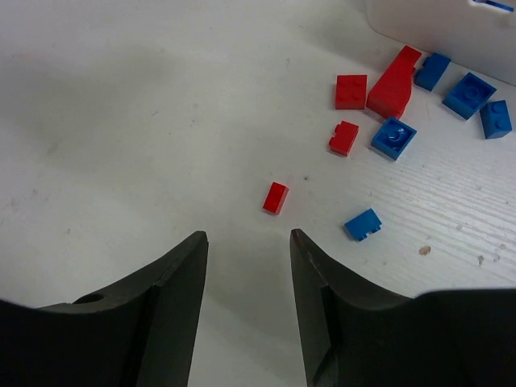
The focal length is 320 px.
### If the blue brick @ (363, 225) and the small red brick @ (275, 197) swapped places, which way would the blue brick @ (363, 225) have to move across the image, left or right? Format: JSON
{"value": "left"}

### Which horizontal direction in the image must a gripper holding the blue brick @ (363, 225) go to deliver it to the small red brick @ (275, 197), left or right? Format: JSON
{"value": "left"}

